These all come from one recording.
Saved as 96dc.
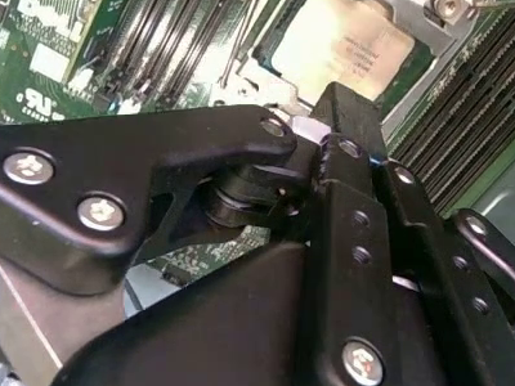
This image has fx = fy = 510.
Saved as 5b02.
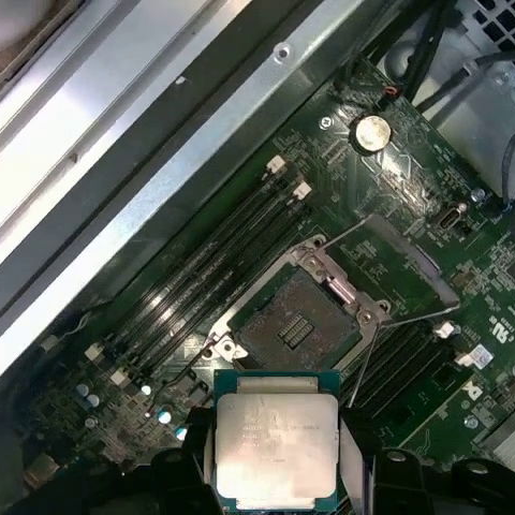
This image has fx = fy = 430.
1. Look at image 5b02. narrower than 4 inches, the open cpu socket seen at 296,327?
Yes
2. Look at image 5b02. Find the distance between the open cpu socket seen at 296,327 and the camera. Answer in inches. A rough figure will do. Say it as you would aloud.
Ten inches
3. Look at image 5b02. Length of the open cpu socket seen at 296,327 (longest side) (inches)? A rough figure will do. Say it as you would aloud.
Five inches
